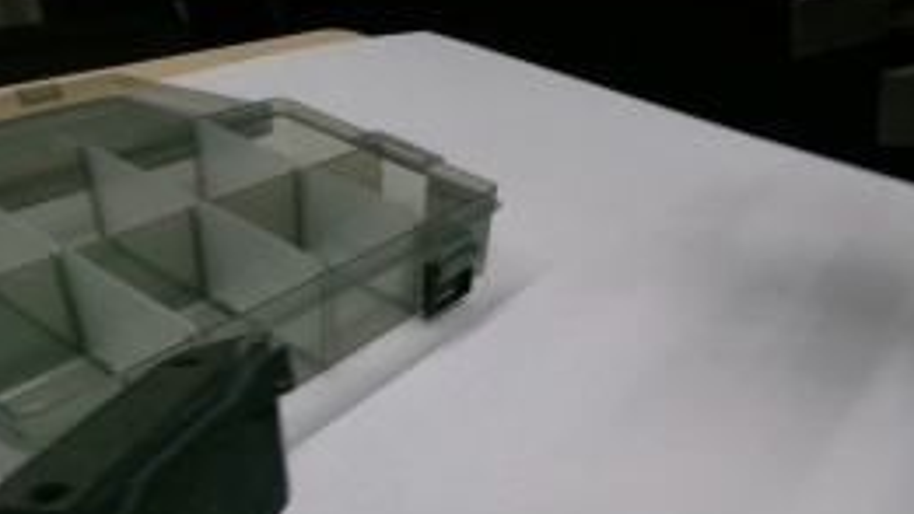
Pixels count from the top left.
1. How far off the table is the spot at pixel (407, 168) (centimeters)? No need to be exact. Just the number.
3
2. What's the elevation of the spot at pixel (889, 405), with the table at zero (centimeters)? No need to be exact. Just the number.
0
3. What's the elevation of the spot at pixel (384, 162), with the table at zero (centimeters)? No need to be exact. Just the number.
3
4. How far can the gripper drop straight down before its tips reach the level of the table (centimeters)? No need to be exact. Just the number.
11
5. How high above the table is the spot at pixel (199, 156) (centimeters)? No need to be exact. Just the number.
3
